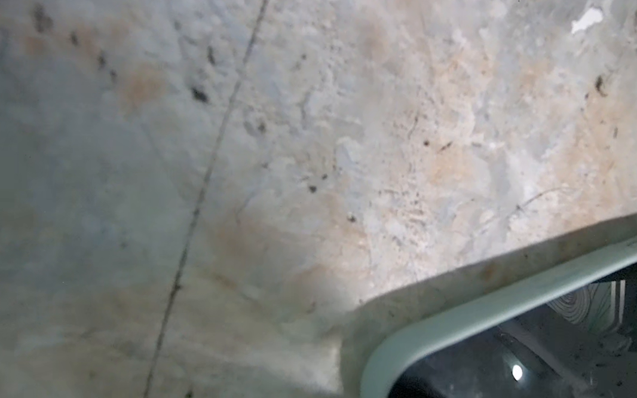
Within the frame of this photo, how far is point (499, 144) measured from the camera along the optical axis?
0.306 ft

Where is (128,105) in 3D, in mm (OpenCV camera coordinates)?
(-30, -14, 76)

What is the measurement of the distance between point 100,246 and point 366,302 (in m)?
0.05

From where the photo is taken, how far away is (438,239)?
3.68 inches

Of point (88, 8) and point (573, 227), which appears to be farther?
point (573, 227)

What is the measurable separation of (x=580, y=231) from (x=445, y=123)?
0.181 feet

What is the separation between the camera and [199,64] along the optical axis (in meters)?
0.08

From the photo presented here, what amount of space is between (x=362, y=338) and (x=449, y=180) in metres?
0.04

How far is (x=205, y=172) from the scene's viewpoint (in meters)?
0.08

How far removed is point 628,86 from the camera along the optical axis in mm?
100

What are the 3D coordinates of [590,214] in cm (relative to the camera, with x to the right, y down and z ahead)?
(8.0, 0.4, 10.4)

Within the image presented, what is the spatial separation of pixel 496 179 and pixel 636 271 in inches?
2.07

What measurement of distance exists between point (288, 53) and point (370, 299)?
51 millimetres

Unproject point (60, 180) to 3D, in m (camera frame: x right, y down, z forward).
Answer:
(-0.040, -0.003, 0.076)

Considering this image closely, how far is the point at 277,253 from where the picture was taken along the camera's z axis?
8.5cm

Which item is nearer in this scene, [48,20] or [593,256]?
[48,20]

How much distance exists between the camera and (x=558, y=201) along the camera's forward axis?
0.10 m

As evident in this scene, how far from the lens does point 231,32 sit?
7.7cm

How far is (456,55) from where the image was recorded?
0.09 metres

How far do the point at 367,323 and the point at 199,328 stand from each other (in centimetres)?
3.5

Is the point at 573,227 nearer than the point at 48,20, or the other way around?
the point at 48,20
